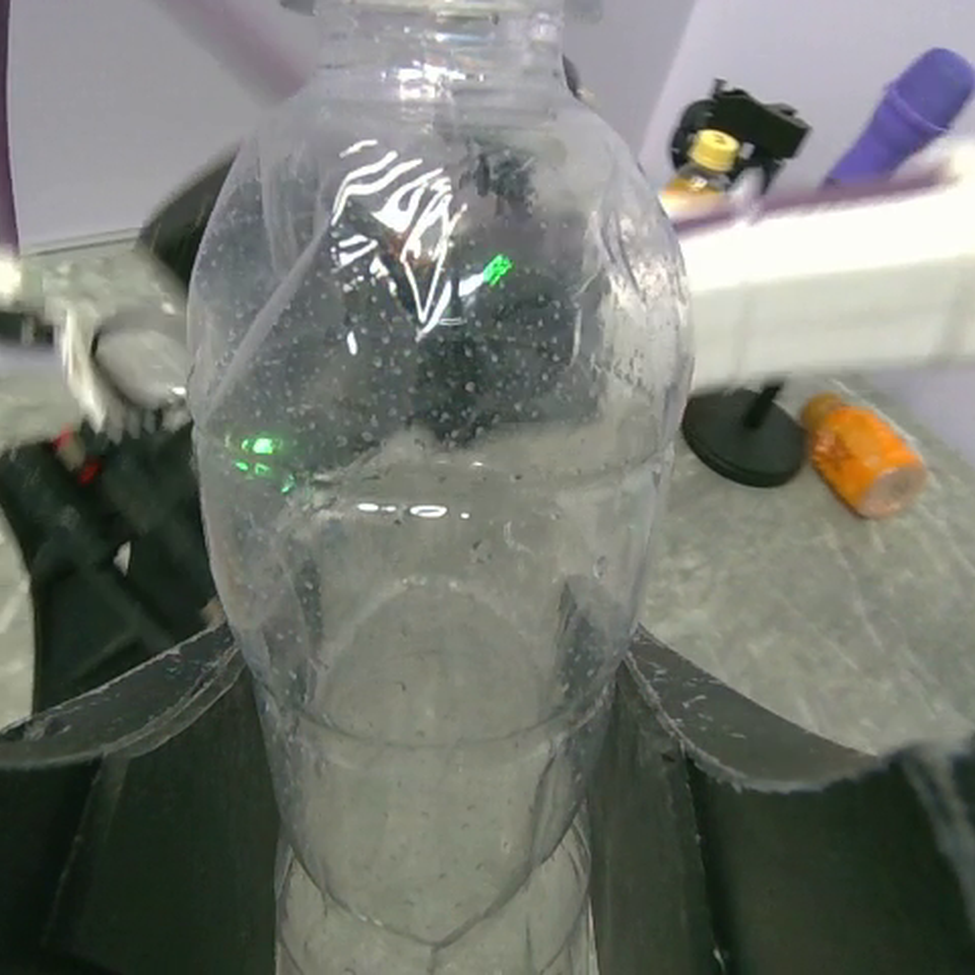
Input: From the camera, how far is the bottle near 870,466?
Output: Roughly 64.6 cm.
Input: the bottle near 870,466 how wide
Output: I'd say 6.6 cm.
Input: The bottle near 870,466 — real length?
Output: Probably 12.4 cm.
